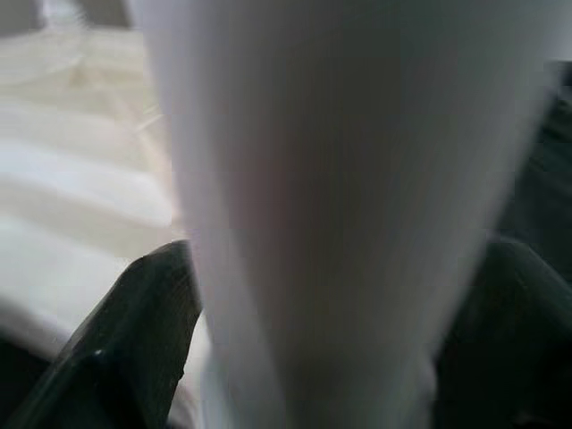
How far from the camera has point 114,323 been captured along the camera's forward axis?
61 millimetres

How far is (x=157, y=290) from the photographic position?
0.229ft

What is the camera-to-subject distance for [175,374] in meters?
0.075

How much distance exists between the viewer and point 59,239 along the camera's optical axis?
0.192m

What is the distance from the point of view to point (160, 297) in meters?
0.068

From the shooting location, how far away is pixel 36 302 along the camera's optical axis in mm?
168

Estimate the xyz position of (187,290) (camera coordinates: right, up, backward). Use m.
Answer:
(-0.020, -0.016, -0.074)

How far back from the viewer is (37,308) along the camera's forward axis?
6.52 inches

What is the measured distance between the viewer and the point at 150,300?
0.067m

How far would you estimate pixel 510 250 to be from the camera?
0.073 meters
